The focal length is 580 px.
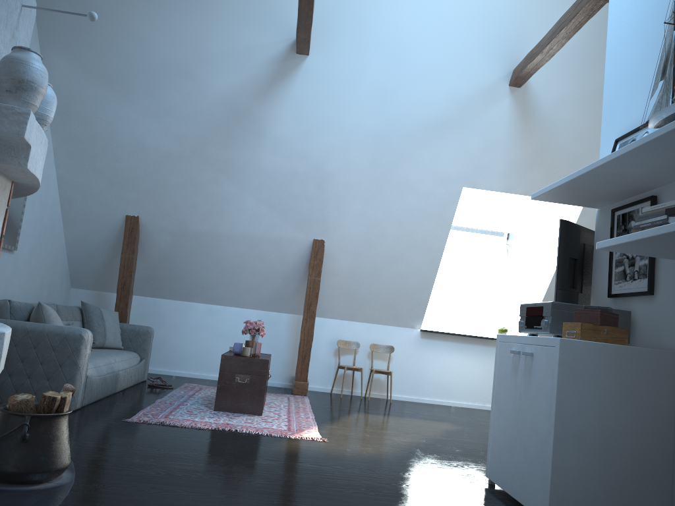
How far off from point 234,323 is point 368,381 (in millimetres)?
1887

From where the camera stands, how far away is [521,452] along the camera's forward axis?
3.17 m

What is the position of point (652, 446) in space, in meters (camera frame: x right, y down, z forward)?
(1.55, 0.95, 2.88)

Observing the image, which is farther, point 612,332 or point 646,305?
point 646,305

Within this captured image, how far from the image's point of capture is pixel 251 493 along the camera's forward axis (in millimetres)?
2846

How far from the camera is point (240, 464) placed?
338 cm

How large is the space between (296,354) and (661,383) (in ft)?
17.2

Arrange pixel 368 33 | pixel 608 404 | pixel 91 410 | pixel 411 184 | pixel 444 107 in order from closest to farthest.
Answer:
pixel 608 404
pixel 91 410
pixel 368 33
pixel 444 107
pixel 411 184

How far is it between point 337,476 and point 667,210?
221 cm

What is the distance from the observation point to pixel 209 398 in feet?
19.0

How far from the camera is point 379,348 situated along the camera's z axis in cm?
763

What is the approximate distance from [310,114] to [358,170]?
0.84 meters

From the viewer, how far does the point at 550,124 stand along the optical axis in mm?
6221

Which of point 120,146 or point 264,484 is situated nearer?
point 264,484

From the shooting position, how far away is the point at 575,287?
3870 millimetres

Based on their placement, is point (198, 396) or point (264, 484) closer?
point (264, 484)

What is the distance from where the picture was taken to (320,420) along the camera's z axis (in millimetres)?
5308

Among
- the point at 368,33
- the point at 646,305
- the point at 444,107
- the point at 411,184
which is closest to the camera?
the point at 646,305

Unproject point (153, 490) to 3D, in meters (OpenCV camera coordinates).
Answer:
(-0.85, 1.10, 2.71)

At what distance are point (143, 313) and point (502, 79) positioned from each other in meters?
5.14

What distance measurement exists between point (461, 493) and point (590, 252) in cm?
183

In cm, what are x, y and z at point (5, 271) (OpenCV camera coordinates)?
(-324, 18, 571)

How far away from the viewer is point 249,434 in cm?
427
